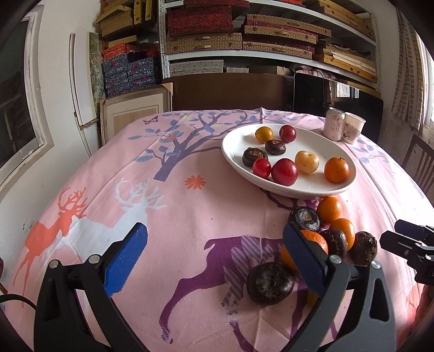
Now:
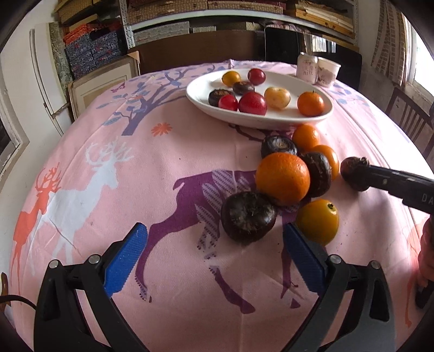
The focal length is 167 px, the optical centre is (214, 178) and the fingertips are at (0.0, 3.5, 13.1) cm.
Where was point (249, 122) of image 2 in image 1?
[281, 191]
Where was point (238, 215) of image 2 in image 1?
[263, 284]
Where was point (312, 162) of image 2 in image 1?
[332, 240]
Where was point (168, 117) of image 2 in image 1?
[202, 170]
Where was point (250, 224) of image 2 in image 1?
[271, 292]
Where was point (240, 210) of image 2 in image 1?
[265, 280]
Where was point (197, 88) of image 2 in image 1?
[232, 142]
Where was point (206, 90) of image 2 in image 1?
[239, 145]
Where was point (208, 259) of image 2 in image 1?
[230, 315]
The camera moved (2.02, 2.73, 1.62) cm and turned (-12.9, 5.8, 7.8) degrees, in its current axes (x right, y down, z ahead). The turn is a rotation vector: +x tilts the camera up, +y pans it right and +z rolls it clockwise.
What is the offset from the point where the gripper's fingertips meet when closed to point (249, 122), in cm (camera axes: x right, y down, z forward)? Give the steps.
Match in image 1: (281, 191)
Lens distortion: too large to triangulate
Depth ≈ 18.0 cm
Right of the camera ≈ 4.0 cm
Down from the camera ≈ -6.4 cm
From the fingertips = (right, down, depth) - fingertips = (4.0, -6.4, 18.0) - (0.0, 3.5, 13.1) = (4.0, -9.9, 4.9) cm
Would the fingertips close on that exact spot? no
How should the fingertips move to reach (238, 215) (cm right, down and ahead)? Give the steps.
Match in image 1: (263, 284)
Lens distortion: too large to triangulate
Depth ≈ 11.6 cm
Right of the camera = (x - centre x) * depth / focal length = (238 - 214) * 11.6 / 167 = 1.7 cm
Down from the camera = (y - centre y) * depth / focal length = (215 - 178) * 11.6 / 167 = 2.6 cm
From the fingertips = (right, down, depth) - fingertips = (1.7, 2.6, 11.6) - (0.0, 3.5, 13.1) = (1.7, -0.9, -1.5) cm
Would the fingertips close on that exact spot? maybe
